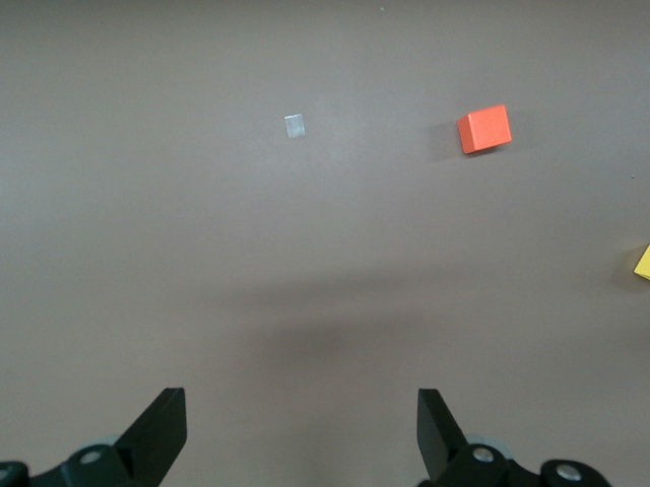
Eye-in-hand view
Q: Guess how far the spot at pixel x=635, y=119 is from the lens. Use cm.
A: Roughly 54.8 centimetres.
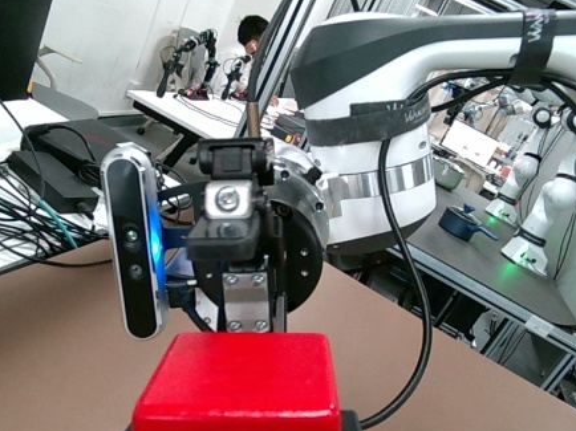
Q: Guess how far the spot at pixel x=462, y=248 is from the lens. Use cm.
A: Roughly 221.7 centimetres.
